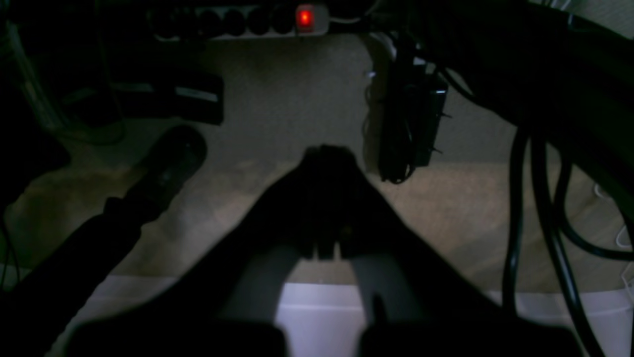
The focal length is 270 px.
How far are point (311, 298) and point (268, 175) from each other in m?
0.476

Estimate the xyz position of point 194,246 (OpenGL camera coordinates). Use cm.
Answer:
(-48.0, -24.6, -101.1)

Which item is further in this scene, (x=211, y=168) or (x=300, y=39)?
(x=211, y=168)

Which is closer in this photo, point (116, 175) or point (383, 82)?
point (383, 82)

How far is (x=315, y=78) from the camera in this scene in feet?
1.959

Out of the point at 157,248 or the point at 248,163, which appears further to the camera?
the point at 157,248

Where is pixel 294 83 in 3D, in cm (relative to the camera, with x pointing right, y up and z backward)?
(-6.2, 22.2, -60.8)

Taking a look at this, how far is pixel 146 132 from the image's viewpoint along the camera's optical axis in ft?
2.277

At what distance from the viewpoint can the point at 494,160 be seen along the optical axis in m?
0.729

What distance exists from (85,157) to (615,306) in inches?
78.38

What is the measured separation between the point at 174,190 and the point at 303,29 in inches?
21.50

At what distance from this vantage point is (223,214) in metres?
0.890

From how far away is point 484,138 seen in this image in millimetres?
691

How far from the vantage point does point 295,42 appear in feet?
1.820

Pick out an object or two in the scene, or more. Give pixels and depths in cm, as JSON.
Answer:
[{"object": "black shoe", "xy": [168, 163], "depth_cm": 69.8}, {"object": "power strip", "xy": [247, 22], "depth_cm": 44.6}]

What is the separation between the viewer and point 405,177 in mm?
687

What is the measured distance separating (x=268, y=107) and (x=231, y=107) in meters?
0.092

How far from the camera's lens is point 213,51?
0.575 m
